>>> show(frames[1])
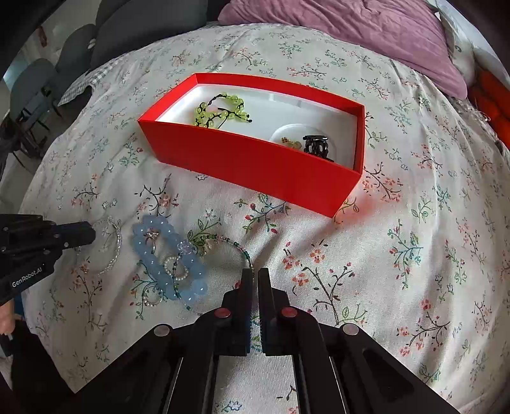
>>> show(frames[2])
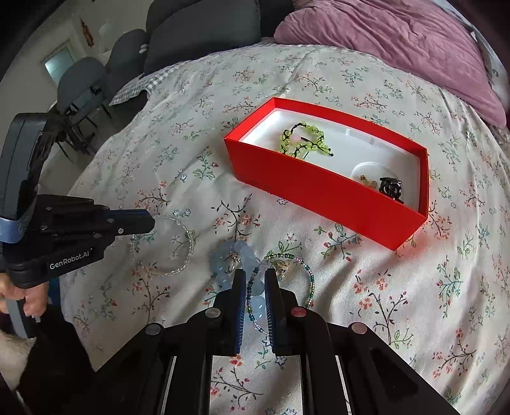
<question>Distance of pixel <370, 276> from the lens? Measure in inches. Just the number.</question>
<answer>5.4</answer>
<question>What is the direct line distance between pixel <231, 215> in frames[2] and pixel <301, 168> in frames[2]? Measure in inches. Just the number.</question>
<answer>3.2</answer>
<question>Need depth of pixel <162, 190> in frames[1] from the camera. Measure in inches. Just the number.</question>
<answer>6.5</answer>
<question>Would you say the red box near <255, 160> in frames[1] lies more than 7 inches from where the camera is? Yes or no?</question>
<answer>No</answer>
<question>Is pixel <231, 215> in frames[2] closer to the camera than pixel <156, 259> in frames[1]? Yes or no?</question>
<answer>No</answer>
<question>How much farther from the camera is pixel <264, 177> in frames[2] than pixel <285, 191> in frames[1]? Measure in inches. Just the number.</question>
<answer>1.3</answer>
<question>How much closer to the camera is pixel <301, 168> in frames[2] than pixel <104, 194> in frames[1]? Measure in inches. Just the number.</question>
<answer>1.0</answer>
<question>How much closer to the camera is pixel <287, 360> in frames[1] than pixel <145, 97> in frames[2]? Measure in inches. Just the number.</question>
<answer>18.9</answer>
